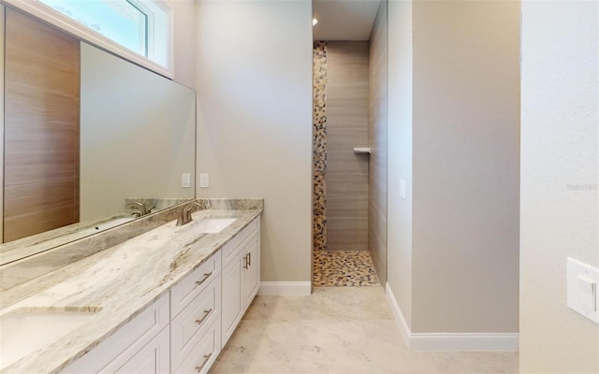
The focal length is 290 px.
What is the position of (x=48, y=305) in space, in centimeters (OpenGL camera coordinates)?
(-94, -44, -110)

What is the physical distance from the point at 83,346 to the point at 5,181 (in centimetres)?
92

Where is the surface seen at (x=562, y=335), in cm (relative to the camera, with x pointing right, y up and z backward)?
(60, -34, -67)

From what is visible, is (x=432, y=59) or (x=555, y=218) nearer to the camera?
(x=555, y=218)

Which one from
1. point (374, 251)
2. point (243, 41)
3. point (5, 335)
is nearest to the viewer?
point (5, 335)

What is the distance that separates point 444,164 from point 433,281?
83 centimetres

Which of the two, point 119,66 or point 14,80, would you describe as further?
point 119,66

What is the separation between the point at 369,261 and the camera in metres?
3.98

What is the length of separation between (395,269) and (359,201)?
186cm

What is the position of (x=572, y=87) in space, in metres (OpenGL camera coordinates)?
(0.59, 0.22, -0.64)

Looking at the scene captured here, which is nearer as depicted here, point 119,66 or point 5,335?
point 5,335

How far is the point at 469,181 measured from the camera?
2014mm

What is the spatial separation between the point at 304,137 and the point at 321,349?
72.8 inches

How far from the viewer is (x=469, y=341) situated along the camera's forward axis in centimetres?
208

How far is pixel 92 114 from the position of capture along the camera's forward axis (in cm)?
175

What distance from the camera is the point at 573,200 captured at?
0.64 m

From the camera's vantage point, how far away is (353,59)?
4.24 m

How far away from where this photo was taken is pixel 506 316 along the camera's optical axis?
2076 mm

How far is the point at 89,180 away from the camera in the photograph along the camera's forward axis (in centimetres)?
174

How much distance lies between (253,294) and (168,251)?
45.7 inches

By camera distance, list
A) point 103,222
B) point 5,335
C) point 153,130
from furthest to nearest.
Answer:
point 153,130, point 103,222, point 5,335

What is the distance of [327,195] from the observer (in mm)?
4387

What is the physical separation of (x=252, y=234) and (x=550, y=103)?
232cm
